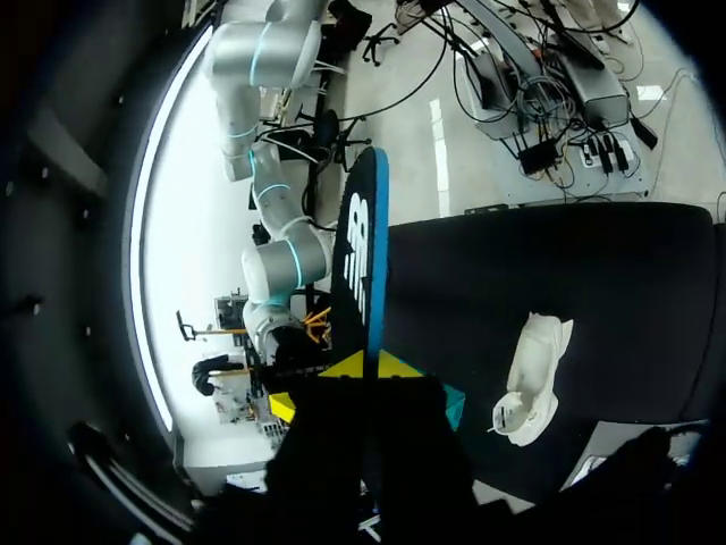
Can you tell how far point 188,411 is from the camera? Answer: 218.8 cm
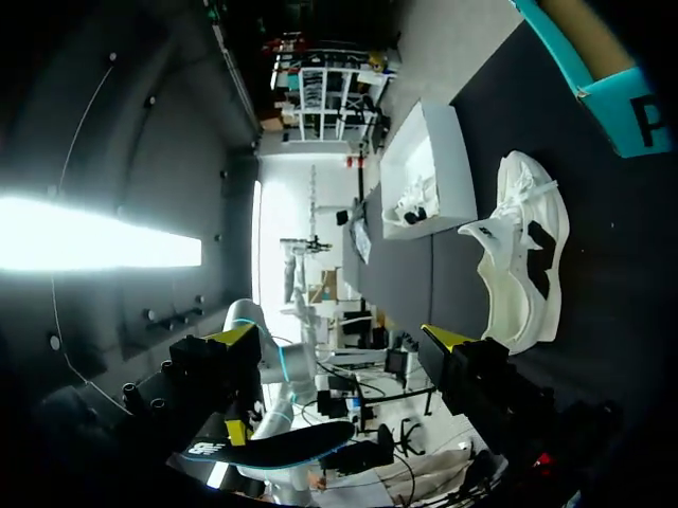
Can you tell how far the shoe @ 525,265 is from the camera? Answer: 19.5 cm
